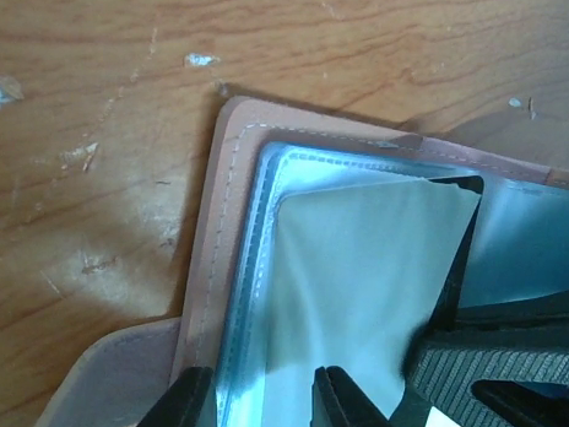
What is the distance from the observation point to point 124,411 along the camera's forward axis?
88 millimetres

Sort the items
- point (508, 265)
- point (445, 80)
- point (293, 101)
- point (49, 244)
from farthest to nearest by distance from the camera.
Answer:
1. point (508, 265)
2. point (445, 80)
3. point (293, 101)
4. point (49, 244)

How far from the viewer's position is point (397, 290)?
115mm

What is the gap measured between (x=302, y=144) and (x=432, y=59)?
0.153 feet

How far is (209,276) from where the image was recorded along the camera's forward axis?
0.288 feet

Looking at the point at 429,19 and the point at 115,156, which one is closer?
the point at 115,156

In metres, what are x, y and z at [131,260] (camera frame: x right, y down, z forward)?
(-0.026, 0.008, 0.081)

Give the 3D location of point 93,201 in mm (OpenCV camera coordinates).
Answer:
(-30, -2, 73)

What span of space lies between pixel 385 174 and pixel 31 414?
0.081 metres

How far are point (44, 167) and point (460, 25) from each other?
101 millimetres

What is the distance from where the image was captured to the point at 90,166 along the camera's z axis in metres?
0.071

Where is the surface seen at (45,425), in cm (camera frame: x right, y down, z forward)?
(-4.0, 3.6, 7.8)

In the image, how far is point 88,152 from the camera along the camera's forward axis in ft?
0.231

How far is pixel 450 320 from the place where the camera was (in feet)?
0.418

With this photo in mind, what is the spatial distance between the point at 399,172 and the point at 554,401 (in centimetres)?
8.0

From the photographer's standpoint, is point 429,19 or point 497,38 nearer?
point 429,19

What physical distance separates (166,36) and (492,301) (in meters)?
0.120

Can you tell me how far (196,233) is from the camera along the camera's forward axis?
87 millimetres

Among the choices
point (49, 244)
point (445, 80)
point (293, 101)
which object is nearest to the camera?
point (49, 244)

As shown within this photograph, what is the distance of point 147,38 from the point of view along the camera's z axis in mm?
71

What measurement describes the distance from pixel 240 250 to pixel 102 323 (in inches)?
1.08

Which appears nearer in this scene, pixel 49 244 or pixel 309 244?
pixel 49 244

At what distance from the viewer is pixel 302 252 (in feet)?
0.307
